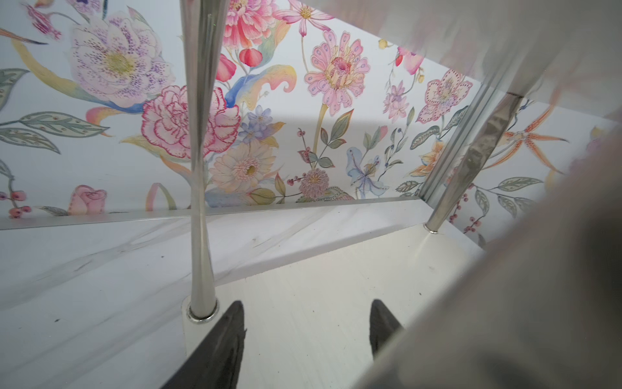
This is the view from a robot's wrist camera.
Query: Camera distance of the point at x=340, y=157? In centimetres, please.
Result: 58.5
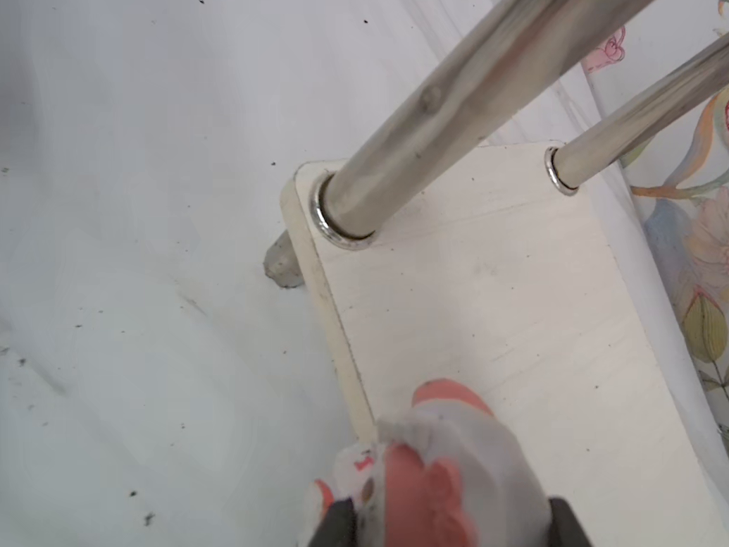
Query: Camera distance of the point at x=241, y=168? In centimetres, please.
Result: 24.9
